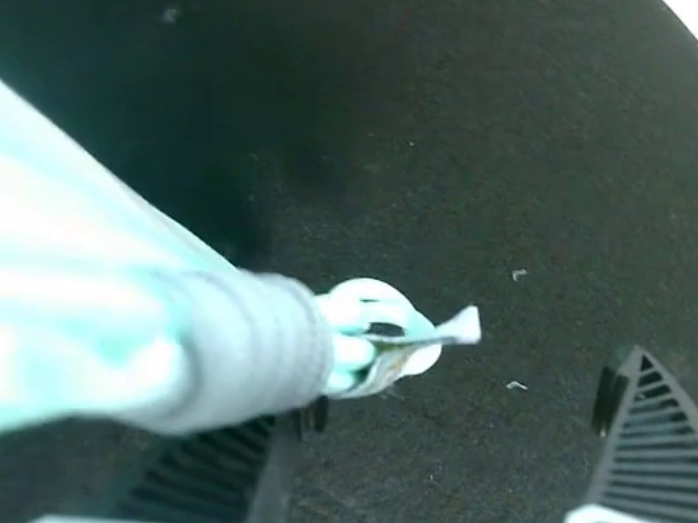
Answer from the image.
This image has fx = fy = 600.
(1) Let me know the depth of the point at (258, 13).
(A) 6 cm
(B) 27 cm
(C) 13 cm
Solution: (B) 27 cm
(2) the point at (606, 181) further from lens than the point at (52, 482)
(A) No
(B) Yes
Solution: (B) Yes
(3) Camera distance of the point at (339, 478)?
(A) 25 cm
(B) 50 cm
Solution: (A) 25 cm
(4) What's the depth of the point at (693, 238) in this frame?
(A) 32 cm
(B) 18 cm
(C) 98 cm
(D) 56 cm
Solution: (A) 32 cm
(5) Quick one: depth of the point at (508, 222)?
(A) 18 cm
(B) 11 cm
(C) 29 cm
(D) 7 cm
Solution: (C) 29 cm
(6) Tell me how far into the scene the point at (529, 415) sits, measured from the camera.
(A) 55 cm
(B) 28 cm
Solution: (B) 28 cm
